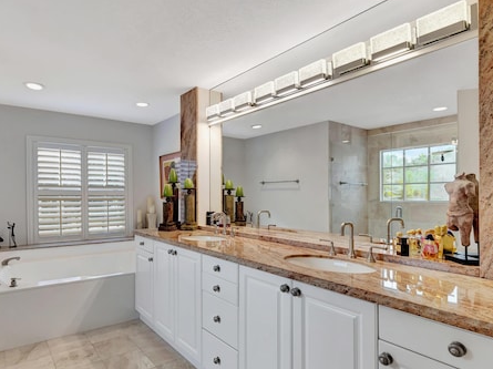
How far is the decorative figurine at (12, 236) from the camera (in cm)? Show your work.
Endpoints: (10, 221), (13, 247)
True size ≈ 32.0 cm
Size in the image = sqrt((13 - 10)^2 + (247 - 221)^2) = 26 px
Focal length ≈ 310 px
Depth = focal length * true size / size in the image = 310 * 32.0 / 26 = 381.5 cm
